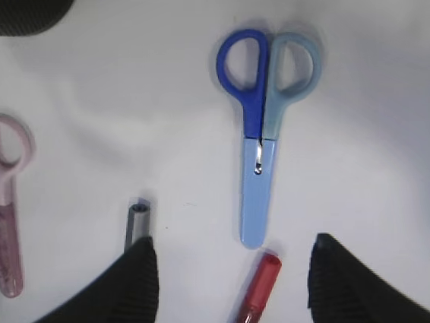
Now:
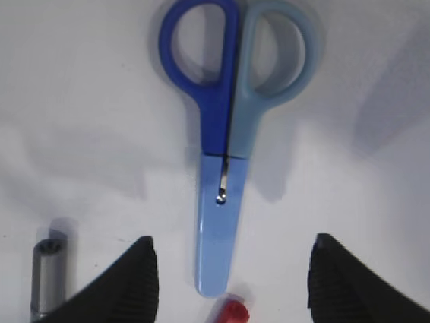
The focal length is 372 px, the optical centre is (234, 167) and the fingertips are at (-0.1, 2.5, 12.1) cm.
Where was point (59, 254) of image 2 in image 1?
[146, 213]
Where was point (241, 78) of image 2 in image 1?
[270, 85]
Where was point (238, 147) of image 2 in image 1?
[269, 132]
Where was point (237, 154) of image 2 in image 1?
[269, 137]
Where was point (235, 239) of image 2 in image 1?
[270, 202]
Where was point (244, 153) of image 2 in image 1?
[273, 136]
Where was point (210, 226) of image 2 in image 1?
[250, 192]
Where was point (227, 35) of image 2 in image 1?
[260, 57]
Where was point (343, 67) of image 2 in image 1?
[341, 75]
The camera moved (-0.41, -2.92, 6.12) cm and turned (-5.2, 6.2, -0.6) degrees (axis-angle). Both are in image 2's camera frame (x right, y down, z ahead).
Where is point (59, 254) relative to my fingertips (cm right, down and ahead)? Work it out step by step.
Same point in image 1: (146, 213)
Lens distortion: small
With the camera's turn undone = (146, 213) rotated by (5.2, -6.2, 0.6) degrees = (103, 179)
Disparity in y = 179 - 254 = -75 px
Pixels from centre = 179 - 167 = 12 px
Depth = (focal length × move down - pixels from centre × move ahead) / disparity = (372 × (-2.92) - 12 × 6.12) / (-75) = (-1086.24 - 73.44) / (-75) = -1159.68 / (-75) = 15.5 cm
Right of the camera = (x - centre x) × depth / focal length = (59 - 234) × 15.5 / 372 = -7.3 cm
Down from the camera = (y - centre y) × depth / focal length = (254 - 167) × 15.5 / 372 = 3.6 cm
Offset = (right, down, depth) - fingertips = (-7.3, 3.6, 15.5) - (-0.1, 2.5, 12.1) = (-7.2, 1.1, 3.4) cm
If I closed now, would that point be between the fingertips? no
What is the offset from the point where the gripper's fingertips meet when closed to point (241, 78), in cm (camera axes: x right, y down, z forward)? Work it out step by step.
Same point in image 1: (270, 85)
Lens distortion: small
With the camera's turn undone = (270, 85) rotated by (5.2, -6.2, 0.6) degrees = (231, 49)
Disparity in y = 49 - 78 = -29 px
Pixels from centre = 49 - 167 = -118 px
Depth = (focal length × move down - pixels from centre × move ahead) / disparity = (372 × (-2.92) - (-118) × 6.12) / (-29) = (-1086.24 - (-722.16)) / (-29) = -364.08 / (-29) = 12.6 cm
Right of the camera = (x - centre x) × depth / focal length = (241 - 234) × 12.6 / 372 = 0.2 cm
Down from the camera = (y - centre y) × depth / focal length = (78 - 167) × 12.6 / 372 = -3.0 cm
Offset = (right, down, depth) - fingertips = (0.2, -3.0, 12.6) - (-0.1, 2.5, 12.1) = (0.3, -5.5, 0.5) cm
If I closed now, would that point be between the fingertips? no
